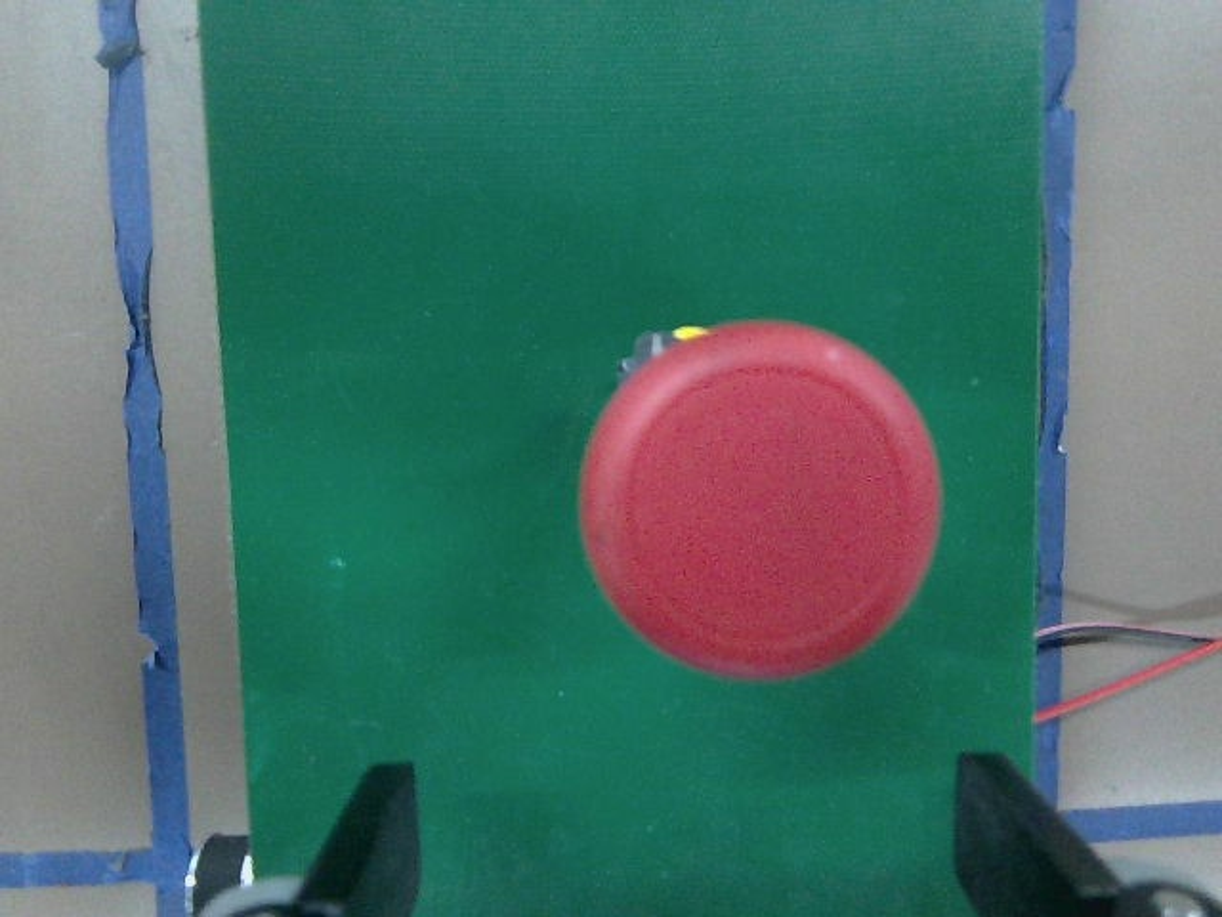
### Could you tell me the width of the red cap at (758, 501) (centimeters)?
6.3

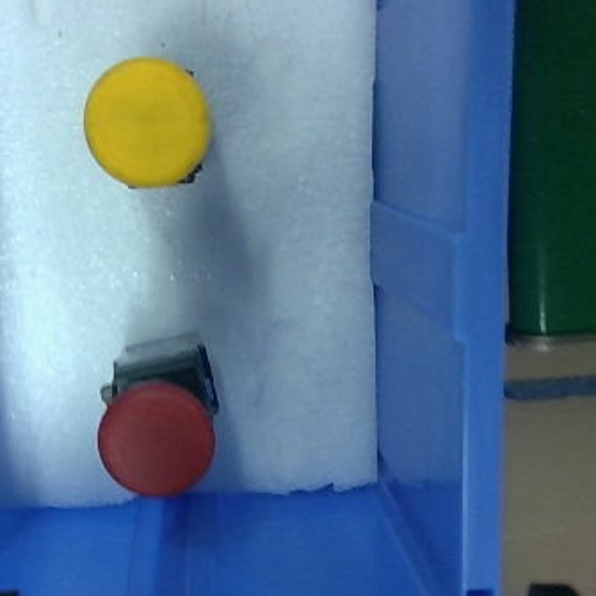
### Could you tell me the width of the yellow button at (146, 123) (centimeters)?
3.7

